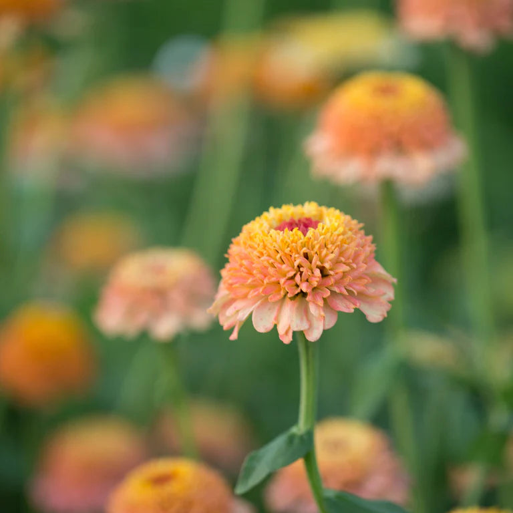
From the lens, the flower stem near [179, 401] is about 58.0 cm away.
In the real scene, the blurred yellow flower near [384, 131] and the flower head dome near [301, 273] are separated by 16.0 cm, point to point.
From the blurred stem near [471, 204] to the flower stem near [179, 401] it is 18.8 cm.
